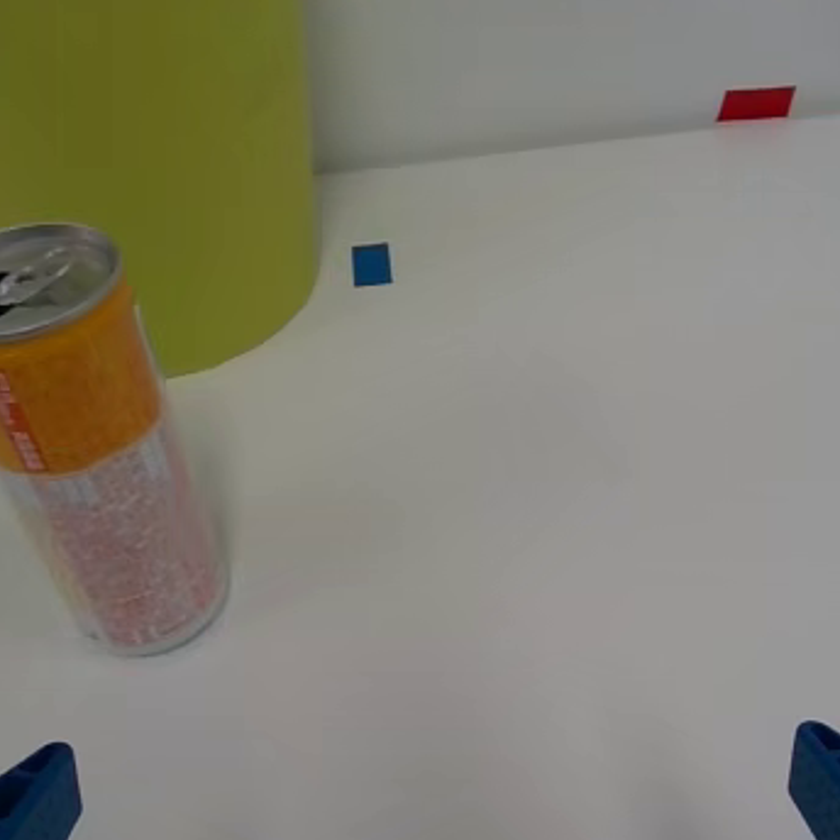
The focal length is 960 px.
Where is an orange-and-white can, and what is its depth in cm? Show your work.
Location: (54, 365)
Opposite edges: (0, 473), (164, 408)
Apparent size = sqrt((164 - 0)^2 + (473 - 408)^2) = 176 px
Actual size: about 4.6 cm
Depth = focal length * actual size / apparent size = 960 * 4.6 / 176 = 25.1 cm
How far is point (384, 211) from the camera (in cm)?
51.8
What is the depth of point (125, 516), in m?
0.272
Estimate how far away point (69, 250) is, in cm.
24.9
